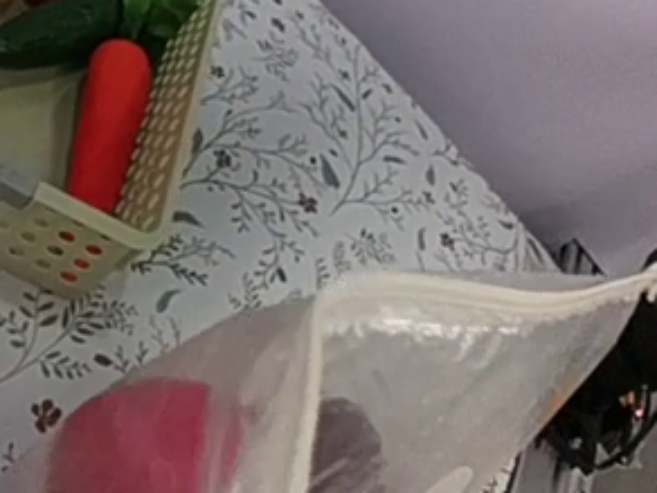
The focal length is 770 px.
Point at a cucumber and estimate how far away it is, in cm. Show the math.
Pixel: (61, 32)
Edge pixels: (44, 2), (67, 63)
Span in the image = sqrt((67 - 44)**2 + (63 - 2)**2) = 65 px
True span ~ 4.1 cm
Distance from the camera = focal length * true span / span in the image = 770 * 4.1 / 65 = 48.6 cm
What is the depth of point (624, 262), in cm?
79.0
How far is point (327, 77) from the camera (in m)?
0.69
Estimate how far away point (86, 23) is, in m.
0.47
